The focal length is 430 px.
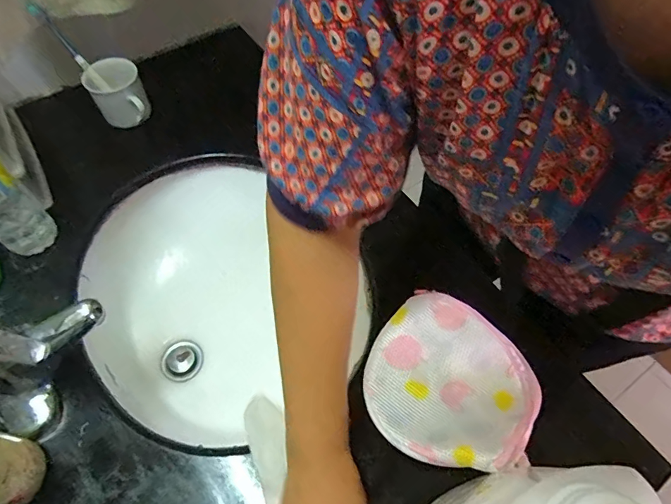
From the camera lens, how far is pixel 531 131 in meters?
0.248

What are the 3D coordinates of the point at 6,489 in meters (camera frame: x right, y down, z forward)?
(-0.292, 0.211, 0.384)

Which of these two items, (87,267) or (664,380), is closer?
(87,267)

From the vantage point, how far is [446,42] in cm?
23.5

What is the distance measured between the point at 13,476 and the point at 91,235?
0.326 metres

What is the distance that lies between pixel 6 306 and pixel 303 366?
42.3 cm

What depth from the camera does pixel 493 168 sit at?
0.288m

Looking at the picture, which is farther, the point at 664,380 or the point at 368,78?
the point at 664,380

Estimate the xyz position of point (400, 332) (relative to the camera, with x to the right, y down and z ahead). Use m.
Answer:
(0.075, 0.092, 0.498)

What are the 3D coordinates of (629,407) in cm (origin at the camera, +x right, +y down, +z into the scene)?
(91.9, 48.7, 135.2)

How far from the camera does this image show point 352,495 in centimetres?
39.5

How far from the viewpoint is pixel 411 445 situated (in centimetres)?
42.3

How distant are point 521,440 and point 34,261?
0.623 metres

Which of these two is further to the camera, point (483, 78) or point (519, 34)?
point (483, 78)

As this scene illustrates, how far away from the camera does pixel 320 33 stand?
25.1 cm

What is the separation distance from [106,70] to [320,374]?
1.893 ft

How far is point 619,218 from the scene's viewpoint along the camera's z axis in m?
0.262

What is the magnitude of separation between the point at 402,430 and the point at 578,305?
26.1 centimetres

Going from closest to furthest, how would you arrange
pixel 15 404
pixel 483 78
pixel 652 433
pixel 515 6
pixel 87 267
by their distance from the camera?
pixel 515 6 → pixel 483 78 → pixel 15 404 → pixel 87 267 → pixel 652 433

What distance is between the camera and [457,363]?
1.580ft

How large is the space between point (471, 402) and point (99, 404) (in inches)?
16.00

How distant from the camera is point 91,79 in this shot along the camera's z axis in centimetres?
63.1

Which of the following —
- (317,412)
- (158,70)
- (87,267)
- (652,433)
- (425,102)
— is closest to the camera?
(425,102)
